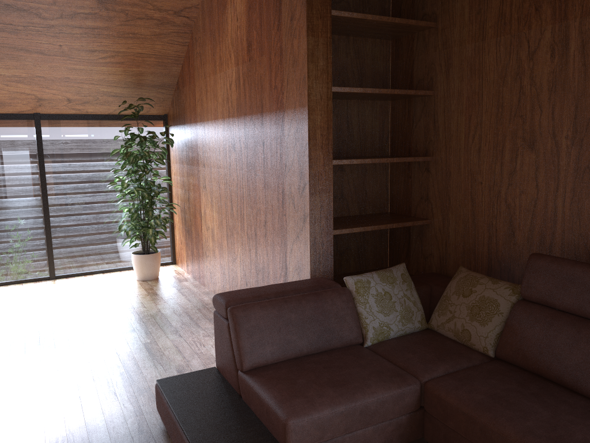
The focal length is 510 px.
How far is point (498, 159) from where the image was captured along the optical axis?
261 cm

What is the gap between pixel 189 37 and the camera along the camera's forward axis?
4.27 m

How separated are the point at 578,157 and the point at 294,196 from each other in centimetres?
139

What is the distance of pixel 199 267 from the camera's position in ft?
15.3

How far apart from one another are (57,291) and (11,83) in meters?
1.79

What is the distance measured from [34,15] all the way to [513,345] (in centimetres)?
377

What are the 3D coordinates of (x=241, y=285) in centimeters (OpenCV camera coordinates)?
(-45, 45, 371)

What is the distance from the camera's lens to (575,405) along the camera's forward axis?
1818mm

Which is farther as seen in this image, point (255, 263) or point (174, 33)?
point (174, 33)

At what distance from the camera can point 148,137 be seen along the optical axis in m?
4.69

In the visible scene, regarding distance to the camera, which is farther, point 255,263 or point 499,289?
point 255,263

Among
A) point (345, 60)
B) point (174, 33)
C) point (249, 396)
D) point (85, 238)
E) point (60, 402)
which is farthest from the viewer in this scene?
point (85, 238)

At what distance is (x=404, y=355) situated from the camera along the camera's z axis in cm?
228

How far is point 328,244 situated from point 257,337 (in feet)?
2.51

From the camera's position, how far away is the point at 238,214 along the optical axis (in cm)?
363

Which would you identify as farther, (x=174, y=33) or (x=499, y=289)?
(x=174, y=33)

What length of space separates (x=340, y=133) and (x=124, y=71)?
90.7 inches

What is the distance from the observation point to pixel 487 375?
6.75 ft

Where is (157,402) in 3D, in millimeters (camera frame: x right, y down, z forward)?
(-661, 806, 2317)

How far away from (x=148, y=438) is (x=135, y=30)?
313cm

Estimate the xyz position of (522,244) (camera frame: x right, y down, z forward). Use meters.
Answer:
(1.08, 0.10, 2.53)

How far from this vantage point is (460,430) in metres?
1.89

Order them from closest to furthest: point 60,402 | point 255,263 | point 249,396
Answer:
point 249,396, point 60,402, point 255,263
